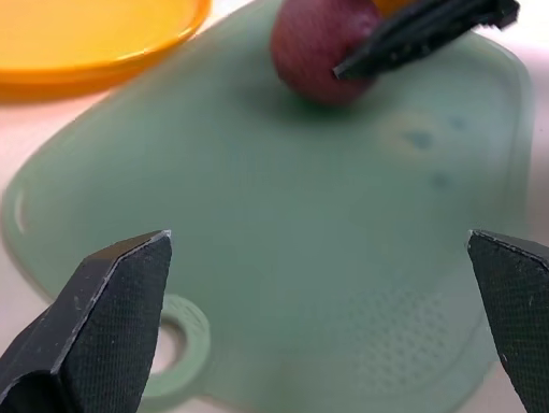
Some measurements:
which one is more distant pixel column 450, row 343 or pixel column 341, row 170
Format: JSON
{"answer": "pixel column 341, row 170"}
Which has more distance from the camera: pixel column 354, row 264 or pixel column 4, row 5? Format: JSON
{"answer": "pixel column 4, row 5"}
I need to know which of pixel column 474, row 170 and pixel column 372, row 288 is farther from the camera. Format: JSON
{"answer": "pixel column 474, row 170"}
does the camera sit more than 100 mm from pixel column 292, row 160
Format: JSON
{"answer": true}
